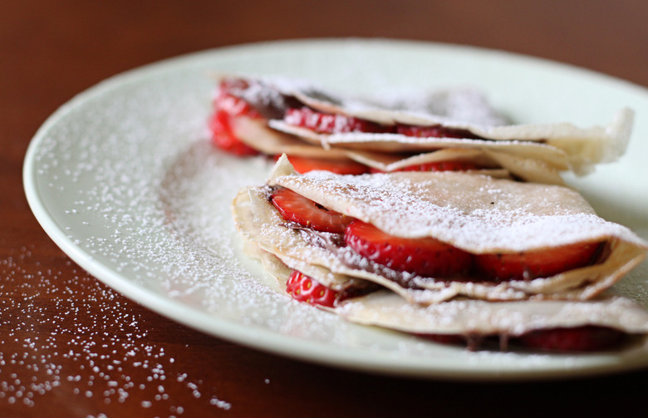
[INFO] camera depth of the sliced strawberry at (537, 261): 27 centimeters
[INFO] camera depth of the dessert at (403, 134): 35 centimeters
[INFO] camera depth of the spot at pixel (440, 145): 33 centimeters
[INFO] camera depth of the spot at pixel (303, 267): 28 centimeters
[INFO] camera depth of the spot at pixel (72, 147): 35 centimeters
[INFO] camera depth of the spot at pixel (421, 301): 27 centimeters
